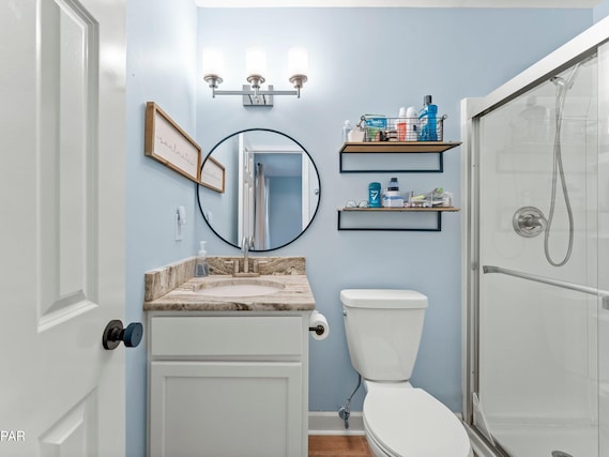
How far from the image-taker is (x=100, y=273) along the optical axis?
59 centimetres

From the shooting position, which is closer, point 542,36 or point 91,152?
point 91,152

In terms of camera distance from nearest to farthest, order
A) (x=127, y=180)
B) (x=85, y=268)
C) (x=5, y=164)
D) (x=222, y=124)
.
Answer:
(x=5, y=164) < (x=85, y=268) < (x=127, y=180) < (x=222, y=124)

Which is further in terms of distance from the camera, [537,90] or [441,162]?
[441,162]

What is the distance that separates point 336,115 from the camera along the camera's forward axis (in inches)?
73.1

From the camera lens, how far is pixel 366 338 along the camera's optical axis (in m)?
1.62

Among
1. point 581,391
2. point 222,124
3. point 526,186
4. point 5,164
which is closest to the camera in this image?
point 5,164

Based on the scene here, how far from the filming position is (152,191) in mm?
1206

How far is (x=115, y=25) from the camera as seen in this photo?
640 millimetres

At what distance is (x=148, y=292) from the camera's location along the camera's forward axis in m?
1.15

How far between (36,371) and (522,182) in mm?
1713

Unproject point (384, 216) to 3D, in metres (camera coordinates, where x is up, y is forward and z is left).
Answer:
(0.06, 1.86, -0.43)

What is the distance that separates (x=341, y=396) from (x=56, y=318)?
5.45ft

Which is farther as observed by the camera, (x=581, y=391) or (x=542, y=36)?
(x=542, y=36)

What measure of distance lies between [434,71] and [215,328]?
1730mm

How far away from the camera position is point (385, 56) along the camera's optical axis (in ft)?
6.15

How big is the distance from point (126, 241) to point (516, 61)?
214cm

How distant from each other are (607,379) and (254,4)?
7.24ft

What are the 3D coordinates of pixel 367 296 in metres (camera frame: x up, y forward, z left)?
(-0.33, 1.65, -0.30)

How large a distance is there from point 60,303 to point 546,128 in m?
1.65

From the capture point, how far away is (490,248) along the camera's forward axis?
171 cm

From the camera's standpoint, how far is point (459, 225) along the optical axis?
1869 millimetres

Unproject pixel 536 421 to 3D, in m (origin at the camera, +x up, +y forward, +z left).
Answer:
(-0.78, 1.41, -0.94)
